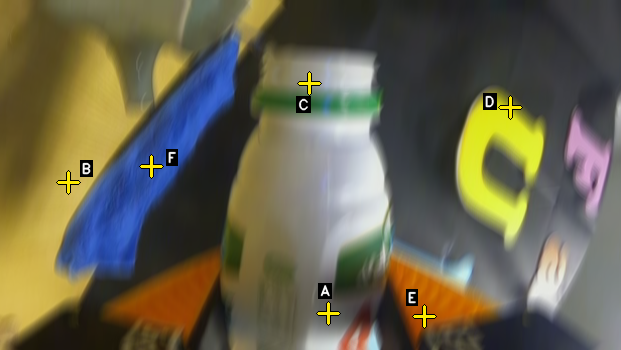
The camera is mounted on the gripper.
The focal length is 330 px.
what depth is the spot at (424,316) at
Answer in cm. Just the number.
9.2
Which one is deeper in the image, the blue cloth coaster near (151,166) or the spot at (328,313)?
blue cloth coaster near (151,166)
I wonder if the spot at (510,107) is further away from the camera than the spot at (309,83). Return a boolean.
true
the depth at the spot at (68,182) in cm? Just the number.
21.3
